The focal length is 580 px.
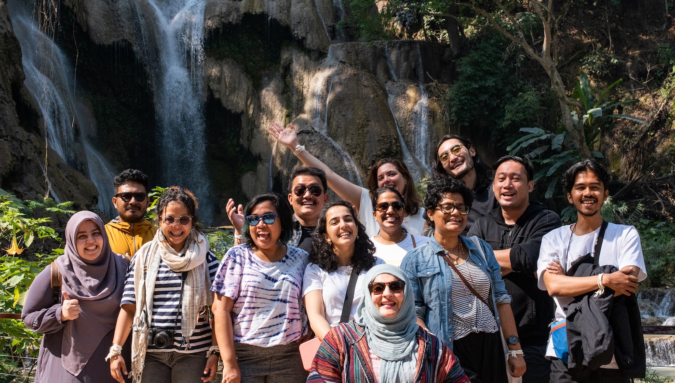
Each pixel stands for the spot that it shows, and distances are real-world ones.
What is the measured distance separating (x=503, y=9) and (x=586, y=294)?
45.7 feet

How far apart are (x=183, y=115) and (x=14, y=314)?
14568 mm

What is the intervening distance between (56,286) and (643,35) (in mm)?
20158

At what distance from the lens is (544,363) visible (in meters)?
3.45

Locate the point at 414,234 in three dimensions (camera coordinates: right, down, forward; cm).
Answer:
(52, 29, 389)

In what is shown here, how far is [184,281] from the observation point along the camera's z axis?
3.49 m

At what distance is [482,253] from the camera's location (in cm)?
328

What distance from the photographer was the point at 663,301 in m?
11.6

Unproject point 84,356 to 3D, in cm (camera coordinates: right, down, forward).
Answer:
(-153, 99, 348)

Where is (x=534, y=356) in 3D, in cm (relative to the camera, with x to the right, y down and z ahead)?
(119, 99, 347)

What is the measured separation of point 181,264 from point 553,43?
15937mm

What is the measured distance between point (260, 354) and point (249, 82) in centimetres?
1567

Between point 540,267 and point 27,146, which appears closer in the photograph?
point 540,267

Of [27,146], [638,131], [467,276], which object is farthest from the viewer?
[638,131]

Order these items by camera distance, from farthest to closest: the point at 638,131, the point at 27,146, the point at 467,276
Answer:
the point at 638,131 → the point at 27,146 → the point at 467,276

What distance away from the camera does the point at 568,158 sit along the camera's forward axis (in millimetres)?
16250

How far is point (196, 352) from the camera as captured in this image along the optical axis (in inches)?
135

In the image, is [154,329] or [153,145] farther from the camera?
[153,145]

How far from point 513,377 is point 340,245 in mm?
1235

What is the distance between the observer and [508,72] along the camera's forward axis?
61.4 ft

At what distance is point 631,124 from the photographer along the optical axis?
17625mm

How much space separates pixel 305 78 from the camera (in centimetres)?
1747

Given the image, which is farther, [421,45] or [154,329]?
[421,45]
